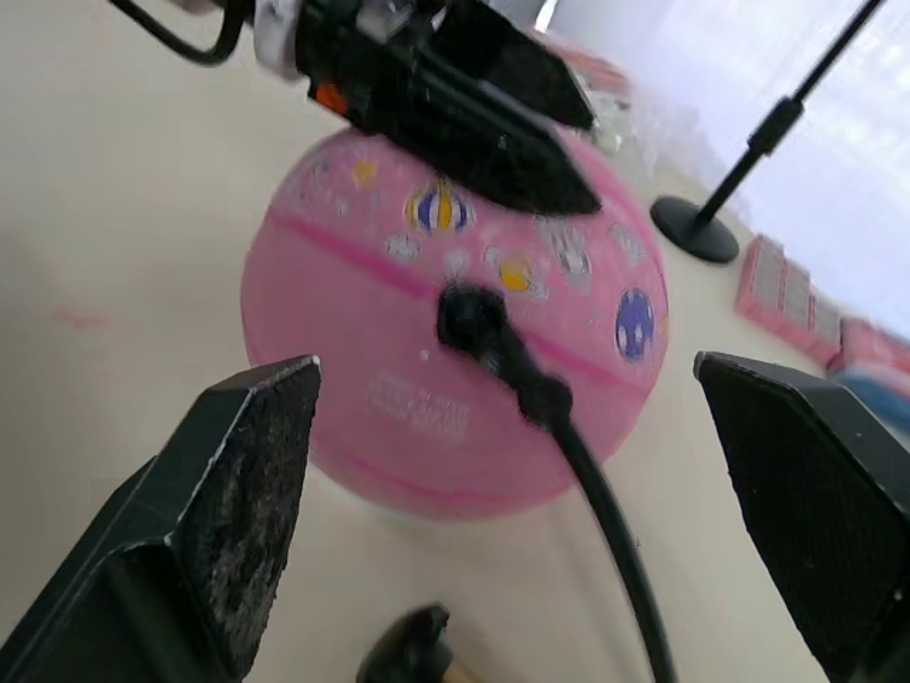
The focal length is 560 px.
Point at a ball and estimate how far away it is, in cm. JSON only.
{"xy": [364, 235], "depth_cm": 19.0}
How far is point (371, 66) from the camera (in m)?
0.184
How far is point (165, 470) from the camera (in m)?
0.062
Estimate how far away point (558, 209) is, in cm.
20.2
